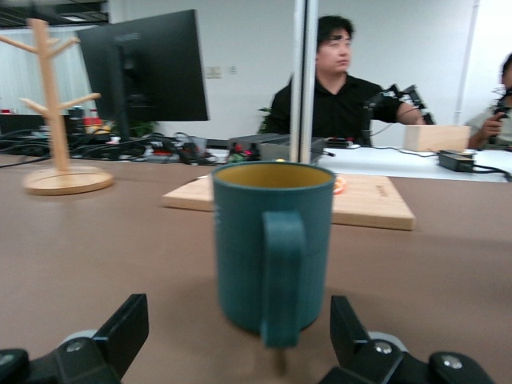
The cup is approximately 3 in in width.
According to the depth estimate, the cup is 6 in from the camera.
